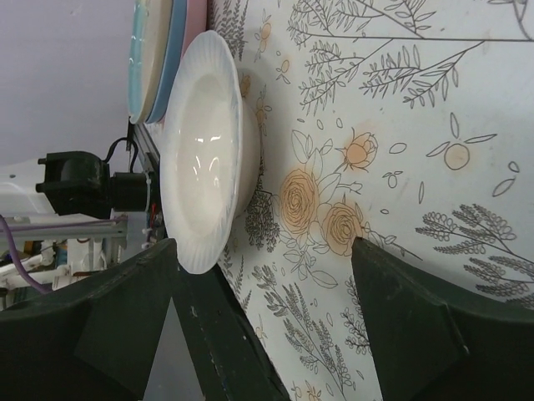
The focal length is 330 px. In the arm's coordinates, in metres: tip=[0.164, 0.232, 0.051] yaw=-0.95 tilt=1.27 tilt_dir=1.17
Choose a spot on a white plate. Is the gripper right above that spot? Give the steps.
White plate: at (209, 180)
Spot straight below the gripper: (334, 244)
Offset right in the image ≈ -0.153 m
Offset up in the image ≈ 0.053 m
Image right, in the arm's axes = (cos(yaw), sin(yaw)) = (cos(-0.95), sin(-0.95)) = (0.582, -0.813)
Image up, in the arm's axes = (-sin(yaw), cos(yaw)) = (0.813, 0.582)
Move = offset right × image right + offset up × image up = -0.153 × (0.582, -0.813) + 0.053 × (0.813, 0.582) = (-0.046, 0.155) m
Goal = tip + move = (0.164, 0.232) + (-0.046, 0.155) = (0.118, 0.387) m
Distance to move = √((-0.046)² + 0.155²) = 0.162 m
Lined up (within 0.02 m)? 0.162 ≥ 0.02, so no
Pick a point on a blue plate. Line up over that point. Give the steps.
Blue plate: at (177, 31)
Spot straight below the gripper: (334, 244)
Offset right in the image ≈ -0.158 m
Offset up in the image ≈ 0.189 m
Image right, in the arm's axes = (cos(yaw), sin(yaw)) = (cos(-0.95), sin(-0.95)) = (0.582, -0.813)
Image up, in the arm's axes = (-sin(yaw), cos(yaw)) = (0.813, 0.582)
Move = offset right × image right + offset up × image up = -0.158 × (0.582, -0.813) + 0.189 × (0.813, 0.582) = (0.062, 0.238) m
Goal = tip + move = (0.164, 0.232) + (0.062, 0.238) = (0.226, 0.470) m
Distance to move = √(0.062² + 0.238²) = 0.246 m
Lined up already (within 0.02 m)? 0.246 ≥ 0.02, so no
